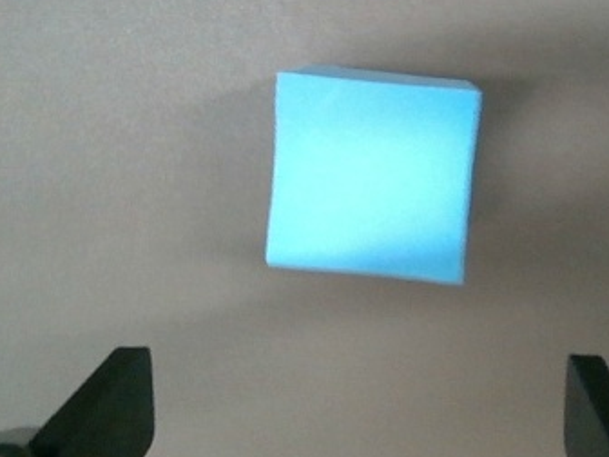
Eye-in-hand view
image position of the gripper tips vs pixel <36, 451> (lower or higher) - higher
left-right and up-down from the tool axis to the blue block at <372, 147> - right: 0.1 cm and up: 5.3 cm
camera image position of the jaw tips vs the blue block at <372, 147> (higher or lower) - lower
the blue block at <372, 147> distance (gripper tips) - 7.2 cm
